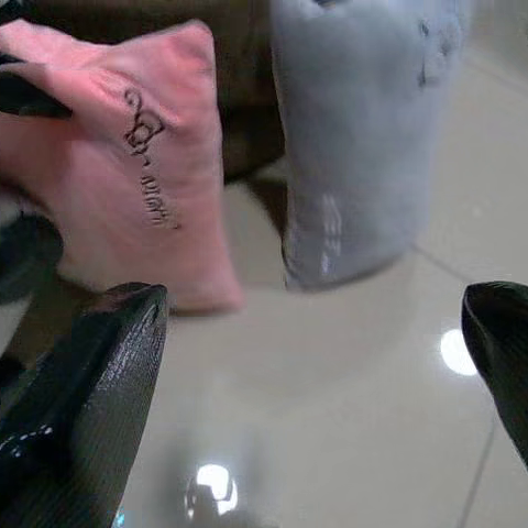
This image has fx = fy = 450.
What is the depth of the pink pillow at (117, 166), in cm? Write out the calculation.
Real size ≈ 19.0 cm
Endpoints: (4, 179), (222, 154)
Size in pixels = √((222 - 4)² + (179 - 154)²) = 219 px
Distance from the camera = focal length · real size / size in pixels = 450 · 19.0 / 219 = 39.0 cm
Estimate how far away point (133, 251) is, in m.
0.477
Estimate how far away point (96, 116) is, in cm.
33.1
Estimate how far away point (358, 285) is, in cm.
70.2
